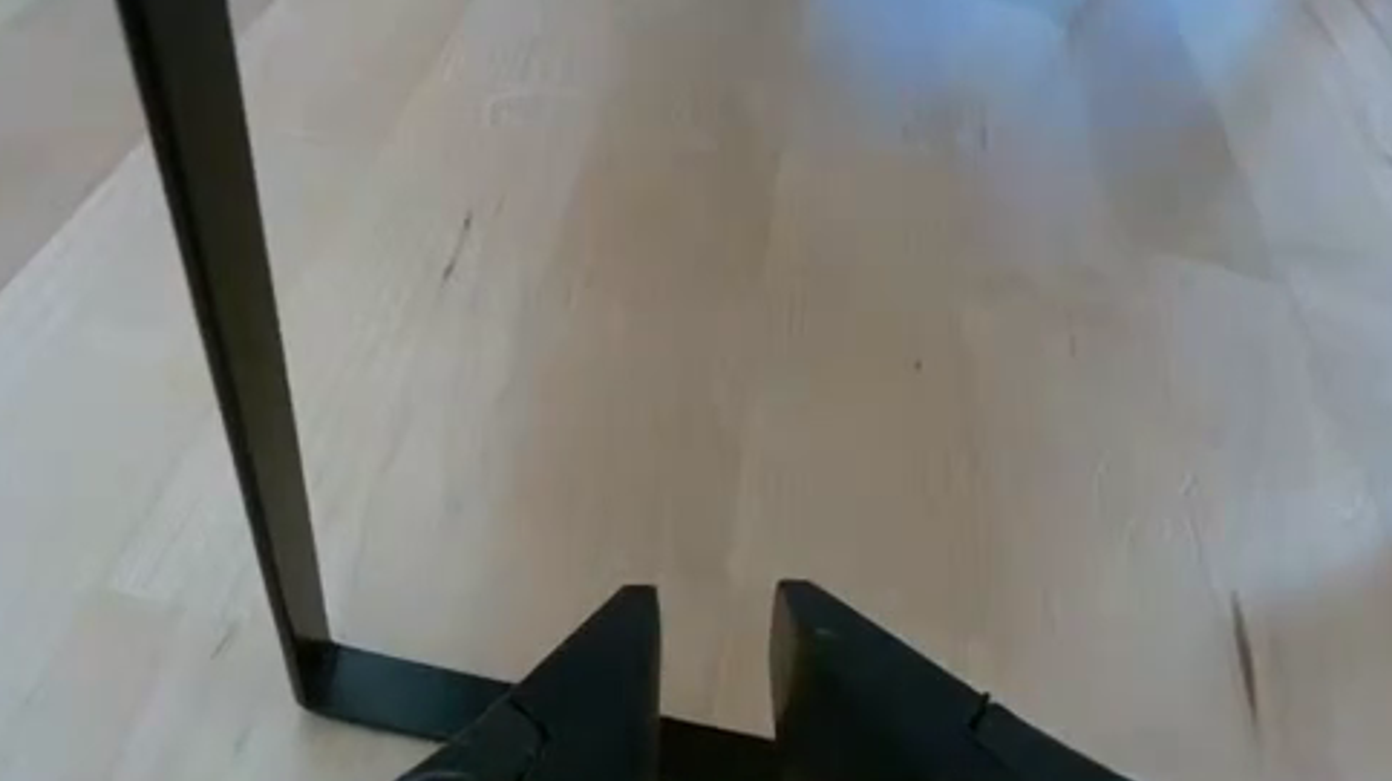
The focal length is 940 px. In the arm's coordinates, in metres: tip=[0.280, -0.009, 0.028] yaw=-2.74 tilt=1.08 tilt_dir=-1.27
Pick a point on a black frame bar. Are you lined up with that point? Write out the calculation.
Black frame bar: pixel (373, 690)
Going straight down, the gripper lands at: (653, 772)
Error right in the picture ≈ -0.043 m
Error up in the picture ≈ 0.009 m
Picture right, in the arm's axes = (cos(yaw), sin(yaw)) = (cos(-2.74), sin(-2.74)) = (-0.920, -0.391)
Picture up, in the arm's axes = (-sin(yaw), cos(yaw)) = (0.391, -0.920)
Move = error right × picture right + error up × picture up = -0.043 × (-0.920, -0.391) + 0.009 × (0.391, -0.920) = (0.043, 0.009) m
New position = tip + move = (0.280, -0.009) + (0.043, 0.009) = (0.323, 0.000) m
Distance to move = √(0.043² + 0.009²) = 0.044 m
Lined up (within 0.02 m)? 0.044 ≥ 0.02, so no
